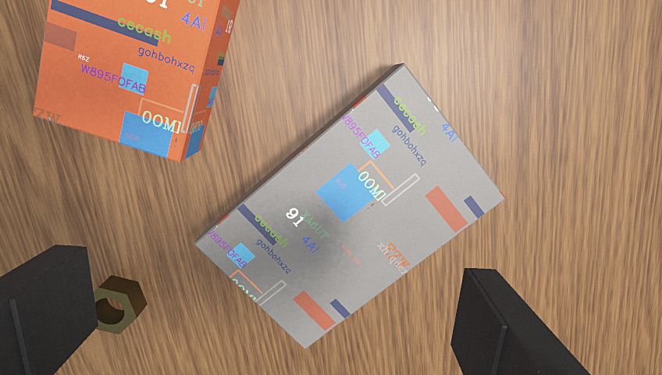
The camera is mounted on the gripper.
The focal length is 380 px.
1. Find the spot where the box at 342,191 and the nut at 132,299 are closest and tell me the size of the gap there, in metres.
0.052 meters
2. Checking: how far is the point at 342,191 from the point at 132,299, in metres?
0.129 meters
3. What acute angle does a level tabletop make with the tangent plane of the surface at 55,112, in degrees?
0°
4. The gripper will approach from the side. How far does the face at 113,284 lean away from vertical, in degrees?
0°
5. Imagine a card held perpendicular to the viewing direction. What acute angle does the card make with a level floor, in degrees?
16°
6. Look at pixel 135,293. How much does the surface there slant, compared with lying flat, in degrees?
90°
